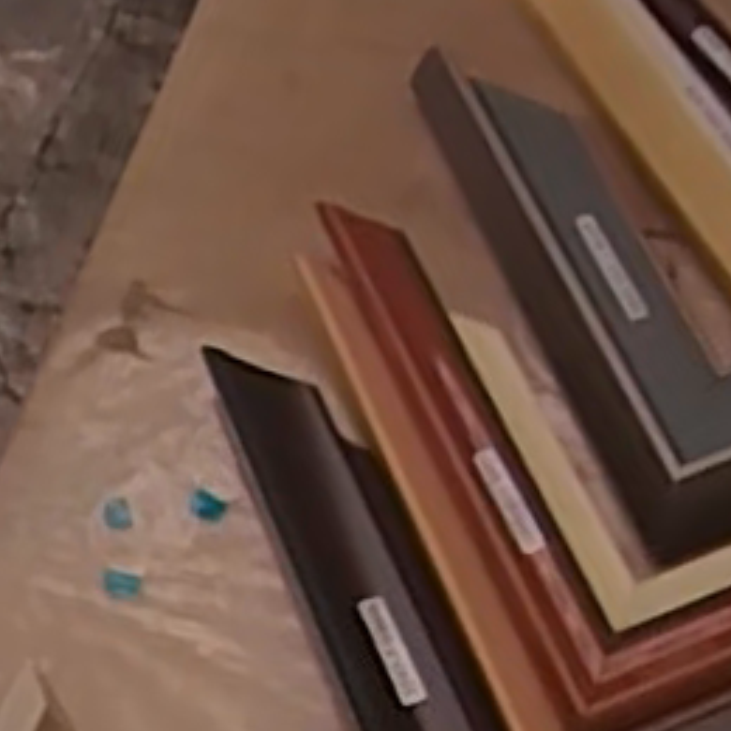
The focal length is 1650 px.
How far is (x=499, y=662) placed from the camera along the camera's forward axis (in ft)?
1.56

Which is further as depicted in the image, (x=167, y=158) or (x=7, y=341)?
(x=7, y=341)

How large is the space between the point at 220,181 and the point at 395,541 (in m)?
0.17

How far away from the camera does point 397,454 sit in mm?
518

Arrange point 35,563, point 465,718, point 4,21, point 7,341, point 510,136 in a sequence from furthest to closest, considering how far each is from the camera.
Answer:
point 4,21
point 7,341
point 510,136
point 35,563
point 465,718

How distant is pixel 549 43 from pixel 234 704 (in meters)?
0.26

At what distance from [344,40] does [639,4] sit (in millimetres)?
115

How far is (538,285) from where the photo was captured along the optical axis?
0.55 meters

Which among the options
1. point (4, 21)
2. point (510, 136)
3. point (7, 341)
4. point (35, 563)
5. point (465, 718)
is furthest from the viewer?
point (4, 21)

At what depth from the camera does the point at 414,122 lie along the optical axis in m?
0.61

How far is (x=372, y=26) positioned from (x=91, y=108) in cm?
111.2

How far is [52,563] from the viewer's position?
53.0 cm

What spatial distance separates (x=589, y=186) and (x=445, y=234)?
5.5 centimetres

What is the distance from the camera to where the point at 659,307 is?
541 millimetres

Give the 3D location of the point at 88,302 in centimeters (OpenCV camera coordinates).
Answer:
(-9.7, -2.2, 58.0)

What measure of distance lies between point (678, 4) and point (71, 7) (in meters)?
1.32

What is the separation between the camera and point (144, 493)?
534mm

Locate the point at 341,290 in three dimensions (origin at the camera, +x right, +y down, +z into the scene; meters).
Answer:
(-0.008, -0.025, 0.550)

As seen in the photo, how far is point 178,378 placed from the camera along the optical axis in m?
0.56

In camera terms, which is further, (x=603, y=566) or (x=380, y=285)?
(x=380, y=285)

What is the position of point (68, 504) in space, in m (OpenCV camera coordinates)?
(-0.096, 0.045, 0.534)

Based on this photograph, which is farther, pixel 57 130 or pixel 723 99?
pixel 57 130

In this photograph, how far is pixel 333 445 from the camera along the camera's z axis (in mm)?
518
